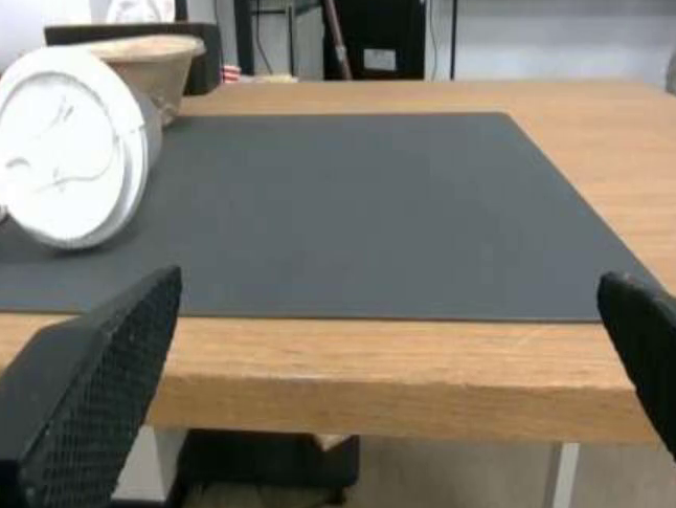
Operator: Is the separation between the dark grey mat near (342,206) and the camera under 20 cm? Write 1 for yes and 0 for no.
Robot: 0
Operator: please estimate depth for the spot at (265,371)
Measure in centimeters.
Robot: 19.6 cm.
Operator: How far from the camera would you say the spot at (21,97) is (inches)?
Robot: 10.6 in.
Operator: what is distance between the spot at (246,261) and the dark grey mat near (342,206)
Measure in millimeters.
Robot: 87 mm.
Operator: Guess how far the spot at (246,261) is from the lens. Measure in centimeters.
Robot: 27.6 cm.
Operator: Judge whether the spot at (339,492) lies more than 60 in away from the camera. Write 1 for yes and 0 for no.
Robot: 0
